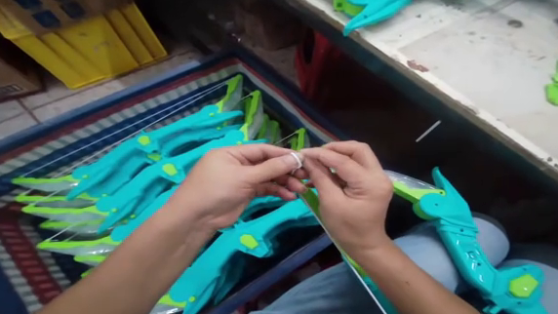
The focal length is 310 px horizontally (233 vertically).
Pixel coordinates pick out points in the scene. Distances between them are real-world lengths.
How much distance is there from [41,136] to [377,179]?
74.7 cm

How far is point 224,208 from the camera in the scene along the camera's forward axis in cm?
24.6

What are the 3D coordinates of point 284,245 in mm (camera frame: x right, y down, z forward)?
(17, 292, 758)

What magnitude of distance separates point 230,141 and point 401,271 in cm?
56.2

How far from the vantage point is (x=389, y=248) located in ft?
0.812

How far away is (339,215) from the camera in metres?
0.242

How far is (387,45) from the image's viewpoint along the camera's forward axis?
0.409m

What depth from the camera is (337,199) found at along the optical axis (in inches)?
9.61

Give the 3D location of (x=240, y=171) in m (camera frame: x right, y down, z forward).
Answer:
(-0.029, 0.017, 0.251)

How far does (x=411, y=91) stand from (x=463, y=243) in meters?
0.277

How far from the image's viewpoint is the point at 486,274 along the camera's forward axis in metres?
0.348

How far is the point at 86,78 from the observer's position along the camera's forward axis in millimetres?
1221

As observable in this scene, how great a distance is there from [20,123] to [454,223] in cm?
142.0

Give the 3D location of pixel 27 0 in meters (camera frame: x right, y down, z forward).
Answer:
(-0.602, -0.495, 0.848)

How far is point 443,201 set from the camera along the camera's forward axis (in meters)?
0.400

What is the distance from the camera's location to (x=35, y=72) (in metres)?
1.185
